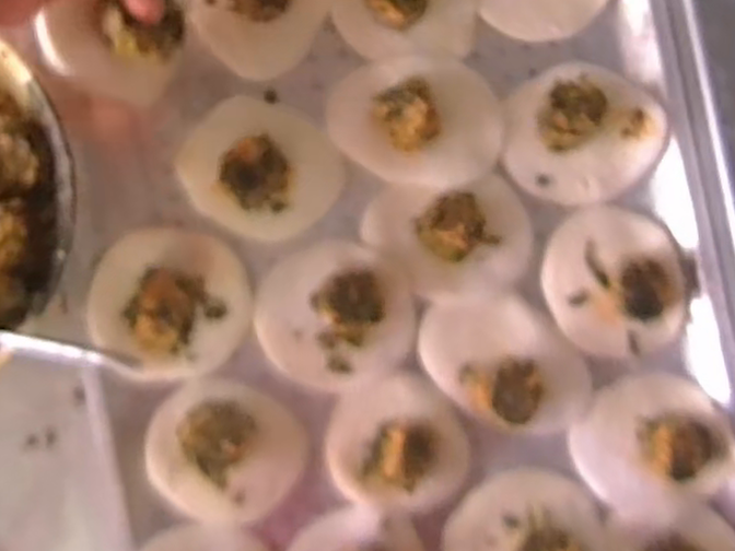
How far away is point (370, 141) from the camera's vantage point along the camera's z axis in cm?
45.3

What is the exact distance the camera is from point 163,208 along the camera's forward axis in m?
0.45

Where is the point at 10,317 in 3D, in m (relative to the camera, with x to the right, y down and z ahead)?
(-0.171, 0.020, 0.373)

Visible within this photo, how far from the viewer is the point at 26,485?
1.517 feet

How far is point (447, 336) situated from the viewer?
0.46m

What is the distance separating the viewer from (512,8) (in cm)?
45.3

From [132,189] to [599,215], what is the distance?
0.28m

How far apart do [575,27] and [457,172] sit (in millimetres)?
121

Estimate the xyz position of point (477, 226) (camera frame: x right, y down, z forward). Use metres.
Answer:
(0.066, -0.029, 0.438)

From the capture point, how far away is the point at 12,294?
0.37 meters

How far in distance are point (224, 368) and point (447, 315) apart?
0.14m

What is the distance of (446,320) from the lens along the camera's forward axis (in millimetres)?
456

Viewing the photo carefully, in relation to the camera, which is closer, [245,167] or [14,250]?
[14,250]

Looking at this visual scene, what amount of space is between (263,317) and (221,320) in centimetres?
2.5

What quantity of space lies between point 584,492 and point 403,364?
0.458 feet

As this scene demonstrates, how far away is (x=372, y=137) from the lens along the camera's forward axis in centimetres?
45.3

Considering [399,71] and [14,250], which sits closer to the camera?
[14,250]

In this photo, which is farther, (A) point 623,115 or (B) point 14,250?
(A) point 623,115

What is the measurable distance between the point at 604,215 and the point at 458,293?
0.10 metres

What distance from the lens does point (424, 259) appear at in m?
0.45

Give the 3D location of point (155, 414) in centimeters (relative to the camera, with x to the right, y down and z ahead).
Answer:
(-12.2, 8.1, 44.6)
